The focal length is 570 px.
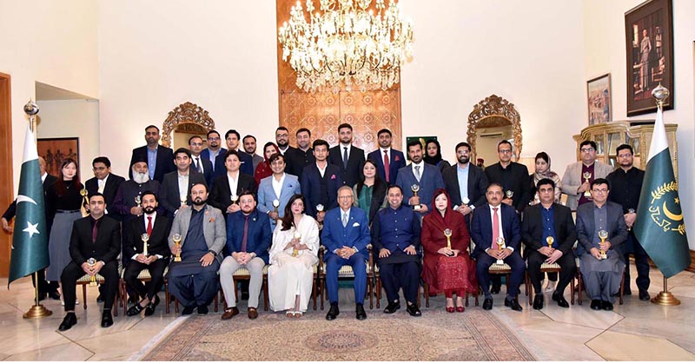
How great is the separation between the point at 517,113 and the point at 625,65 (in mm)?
1758

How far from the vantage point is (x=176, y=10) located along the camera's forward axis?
9750 mm

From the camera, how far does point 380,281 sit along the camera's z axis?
19.1ft

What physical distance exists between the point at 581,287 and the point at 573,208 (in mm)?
1373

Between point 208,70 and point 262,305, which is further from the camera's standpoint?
point 208,70

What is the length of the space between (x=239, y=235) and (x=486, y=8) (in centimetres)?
618

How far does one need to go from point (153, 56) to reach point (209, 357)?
6935mm

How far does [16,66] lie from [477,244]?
659 cm

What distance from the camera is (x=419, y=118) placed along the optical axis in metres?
9.62

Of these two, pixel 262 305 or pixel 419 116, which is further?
pixel 419 116

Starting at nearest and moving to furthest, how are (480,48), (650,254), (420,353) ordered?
(420,353)
(650,254)
(480,48)

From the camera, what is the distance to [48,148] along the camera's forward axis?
10156 mm

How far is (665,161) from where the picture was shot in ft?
18.3

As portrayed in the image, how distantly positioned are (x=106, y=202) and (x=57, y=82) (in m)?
3.46

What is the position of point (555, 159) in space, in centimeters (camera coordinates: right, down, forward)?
(347, -37, 948)

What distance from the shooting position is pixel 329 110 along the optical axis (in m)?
9.79

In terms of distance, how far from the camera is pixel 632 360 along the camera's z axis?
3945 mm

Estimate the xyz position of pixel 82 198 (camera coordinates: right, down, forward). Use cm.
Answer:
(-289, 18, 618)

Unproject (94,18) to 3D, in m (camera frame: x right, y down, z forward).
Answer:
(-4.32, -2.78, 9.70)

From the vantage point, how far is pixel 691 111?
7035mm

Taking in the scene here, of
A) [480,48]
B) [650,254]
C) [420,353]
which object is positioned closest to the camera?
[420,353]

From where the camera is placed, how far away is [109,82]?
9.80 meters
